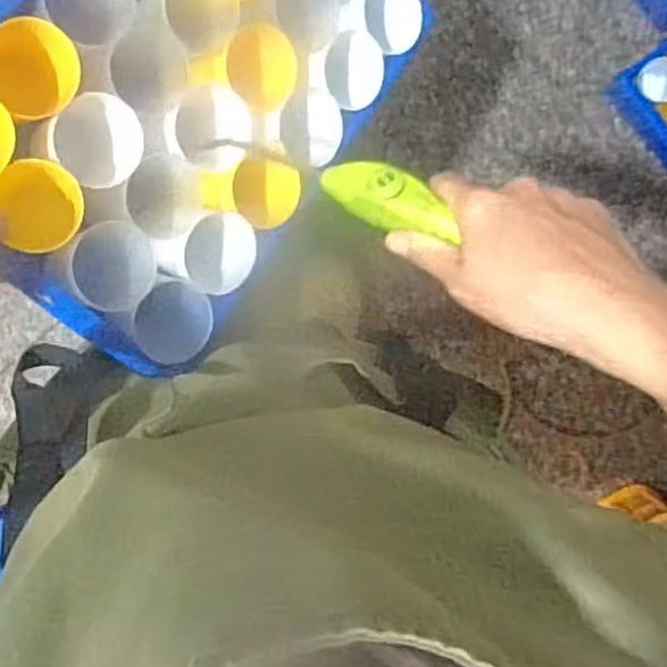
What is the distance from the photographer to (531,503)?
12.58 inches

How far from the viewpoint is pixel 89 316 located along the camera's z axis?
1.673ft

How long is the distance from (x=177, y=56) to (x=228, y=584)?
41.1cm

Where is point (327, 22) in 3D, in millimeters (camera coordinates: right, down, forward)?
(-9, -252, 598)

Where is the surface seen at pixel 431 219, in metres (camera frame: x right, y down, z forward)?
(0.048, -0.063, 0.420)

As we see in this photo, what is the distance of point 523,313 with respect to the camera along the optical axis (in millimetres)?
373

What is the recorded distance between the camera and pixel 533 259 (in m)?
0.371

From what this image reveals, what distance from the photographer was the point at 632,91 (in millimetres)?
1233

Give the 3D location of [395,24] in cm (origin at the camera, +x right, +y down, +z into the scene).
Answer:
(4.9, -27.0, 65.4)

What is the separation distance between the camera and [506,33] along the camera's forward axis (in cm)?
123.8

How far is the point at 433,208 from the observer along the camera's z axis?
1.373 ft

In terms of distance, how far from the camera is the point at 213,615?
0.213 metres

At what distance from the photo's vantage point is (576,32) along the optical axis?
1.241 metres
